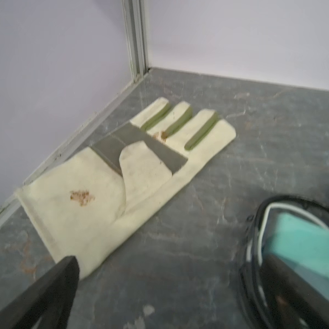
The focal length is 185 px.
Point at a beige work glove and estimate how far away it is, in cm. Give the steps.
Position in the image: (126, 182)
Endpoints: (42, 239), (225, 120)
Size in pixels = √((225 - 42)² + (239 - 120)²) = 218 px
Physical size ≈ 26.4 cm
Depth = focal length · physical size / size in pixels = 185 · 26.4 / 218 = 22.4 cm
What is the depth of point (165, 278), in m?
0.150
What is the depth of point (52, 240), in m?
0.171
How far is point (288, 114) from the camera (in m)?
0.300
